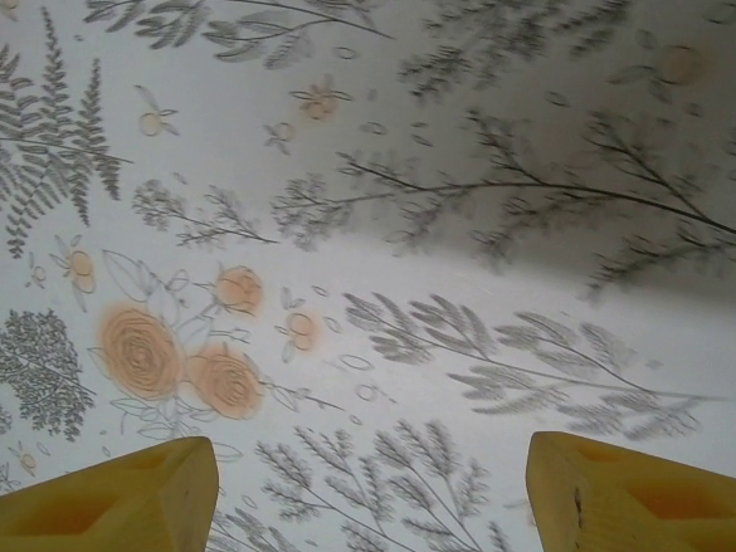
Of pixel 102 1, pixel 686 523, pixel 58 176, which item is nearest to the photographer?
pixel 686 523

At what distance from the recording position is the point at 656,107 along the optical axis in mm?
123

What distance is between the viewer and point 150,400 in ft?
0.661

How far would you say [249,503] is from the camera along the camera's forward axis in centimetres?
19.8

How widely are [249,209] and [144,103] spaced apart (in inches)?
2.11

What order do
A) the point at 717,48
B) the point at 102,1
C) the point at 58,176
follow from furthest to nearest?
the point at 58,176
the point at 102,1
the point at 717,48

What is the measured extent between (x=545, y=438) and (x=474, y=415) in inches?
2.87

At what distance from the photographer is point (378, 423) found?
0.557ft

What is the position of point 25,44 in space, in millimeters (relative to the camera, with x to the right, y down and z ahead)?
(-127, -86, 179)

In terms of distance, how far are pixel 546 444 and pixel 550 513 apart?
1.2cm

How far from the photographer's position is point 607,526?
2.59 inches

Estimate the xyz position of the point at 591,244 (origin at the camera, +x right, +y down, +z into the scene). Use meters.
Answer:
(0.062, -0.009, 0.135)

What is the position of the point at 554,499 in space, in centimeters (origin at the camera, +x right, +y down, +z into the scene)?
(3.1, 3.8, 8.3)

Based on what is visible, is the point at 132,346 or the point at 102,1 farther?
the point at 132,346

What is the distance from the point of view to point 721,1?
0.114 metres

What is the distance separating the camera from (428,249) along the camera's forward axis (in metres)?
0.150

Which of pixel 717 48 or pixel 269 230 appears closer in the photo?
pixel 717 48

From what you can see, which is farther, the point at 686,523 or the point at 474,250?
the point at 474,250

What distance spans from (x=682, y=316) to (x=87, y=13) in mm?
213

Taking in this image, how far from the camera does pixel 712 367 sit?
13.3cm

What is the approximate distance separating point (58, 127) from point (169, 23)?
0.063m

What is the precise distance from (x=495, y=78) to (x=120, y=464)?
0.125 meters

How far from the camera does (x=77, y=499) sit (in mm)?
71
